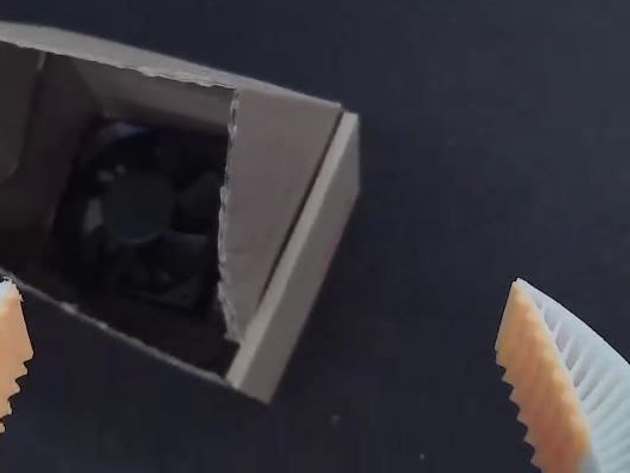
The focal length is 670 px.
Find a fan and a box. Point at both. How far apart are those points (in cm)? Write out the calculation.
Fan: pixel (145, 216), depth: about 35.4 cm
Box: pixel (295, 280), depth: about 27.4 cm
Offset across the image: about 8.0 cm
Depth offset = 35.4 - 27.4 = 8.0 cm
Straight-line distance = sqrt(offset across the image^2 + depth offset^2) = sqrt(8.0^2 + 8.0^2) = 11.3 cm
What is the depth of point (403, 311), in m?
0.336
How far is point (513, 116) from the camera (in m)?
0.367
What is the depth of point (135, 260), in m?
0.358
